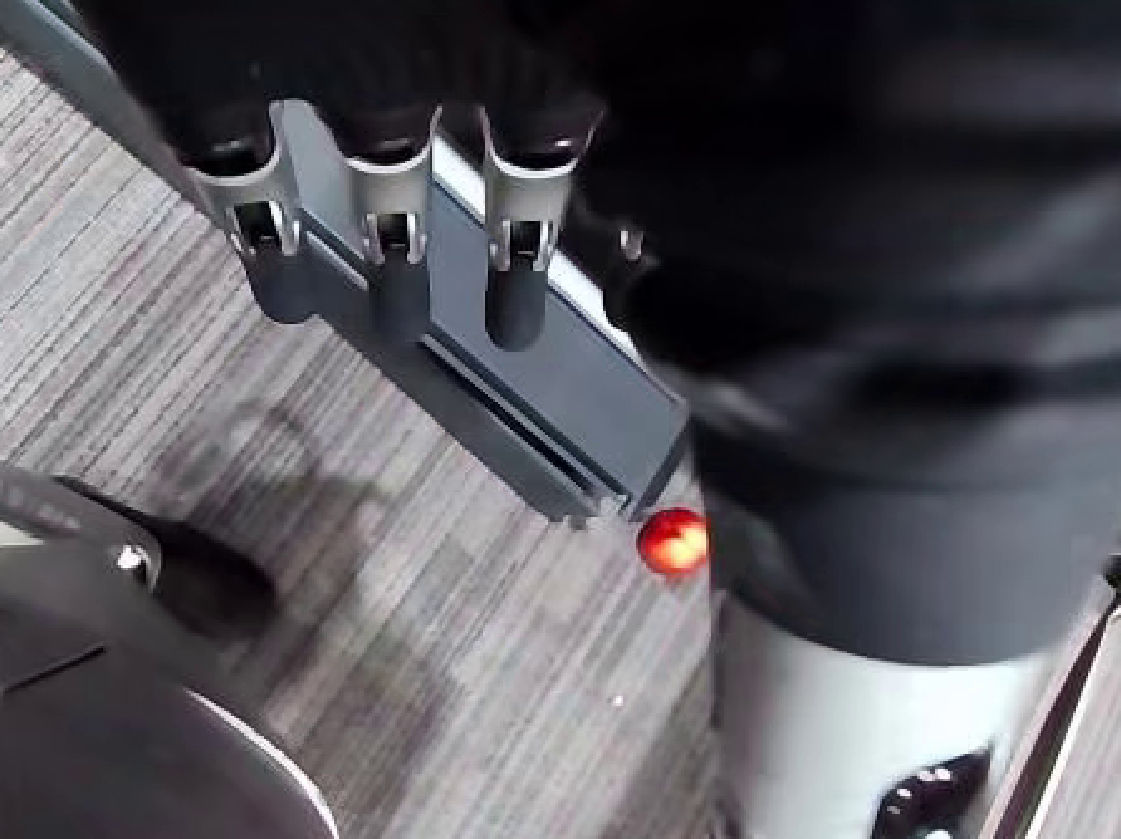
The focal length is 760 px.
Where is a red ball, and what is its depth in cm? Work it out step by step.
Location: (669, 543)
Endpoints: (672, 508), (672, 579)
Apparent span = 579 − 508 = 71 px
Actual span ≈ 6.0 cm
Depth = focal length × actual span / apparent span = 760 × 6.0 / 71 = 64.2 cm
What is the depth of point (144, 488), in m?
0.556
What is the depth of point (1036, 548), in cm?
6.9
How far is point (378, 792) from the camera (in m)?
0.601
